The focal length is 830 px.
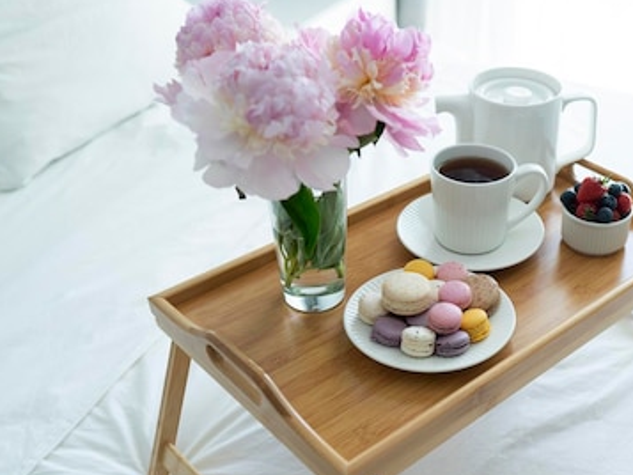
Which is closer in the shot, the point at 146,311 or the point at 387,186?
the point at 146,311

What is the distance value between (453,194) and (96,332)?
596 mm

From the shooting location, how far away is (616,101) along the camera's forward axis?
5.84 feet

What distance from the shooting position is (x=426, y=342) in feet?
2.91

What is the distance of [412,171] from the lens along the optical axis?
63.0 inches

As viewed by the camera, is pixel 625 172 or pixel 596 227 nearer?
pixel 596 227

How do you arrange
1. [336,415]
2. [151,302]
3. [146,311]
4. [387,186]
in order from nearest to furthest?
[336,415]
[151,302]
[146,311]
[387,186]

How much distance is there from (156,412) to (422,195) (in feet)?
1.62

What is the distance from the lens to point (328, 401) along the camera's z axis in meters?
0.88

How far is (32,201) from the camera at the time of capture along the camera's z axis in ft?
5.01

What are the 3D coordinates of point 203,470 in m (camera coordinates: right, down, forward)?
(-0.15, 0.31, 1.10)

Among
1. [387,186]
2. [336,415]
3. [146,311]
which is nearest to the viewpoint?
[336,415]

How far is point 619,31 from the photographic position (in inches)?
88.9

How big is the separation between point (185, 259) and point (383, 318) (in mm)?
565

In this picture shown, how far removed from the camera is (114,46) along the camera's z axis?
170 cm

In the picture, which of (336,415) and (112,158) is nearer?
(336,415)

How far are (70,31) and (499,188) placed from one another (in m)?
1.00

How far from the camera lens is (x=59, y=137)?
1600 millimetres

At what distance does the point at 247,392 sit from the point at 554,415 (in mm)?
454

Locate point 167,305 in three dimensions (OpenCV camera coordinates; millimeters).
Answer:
(-178, 83, 1011)

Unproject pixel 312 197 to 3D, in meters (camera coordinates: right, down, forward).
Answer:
(0.00, -0.04, 0.91)

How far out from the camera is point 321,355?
3.10 ft

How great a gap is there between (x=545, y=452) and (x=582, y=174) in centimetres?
46
